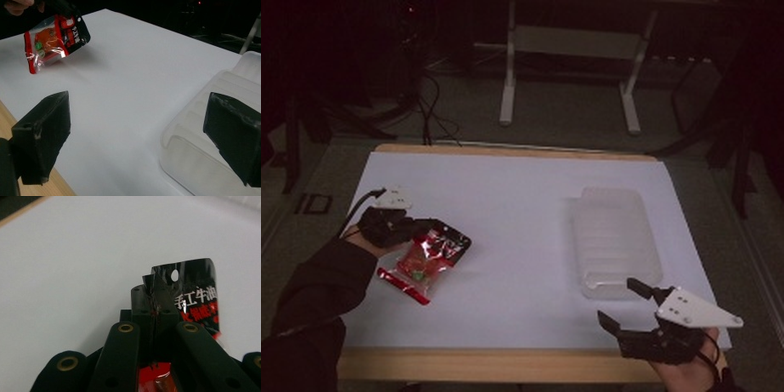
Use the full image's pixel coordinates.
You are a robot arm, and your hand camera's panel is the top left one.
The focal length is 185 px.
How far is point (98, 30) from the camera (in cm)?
57.9
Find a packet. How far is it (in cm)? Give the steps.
Position in the image: (54, 39)
Edges: (25, 55), (83, 22)
Size in the image = sqrt((83 - 25)^2 + (55 - 22)^2) = 67 px
Actual size: about 15.1 cm
Depth = focal length * actual size / size in the image = 185 * 15.1 / 67 = 41.7 cm
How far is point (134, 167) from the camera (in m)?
0.245
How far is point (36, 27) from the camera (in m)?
0.453
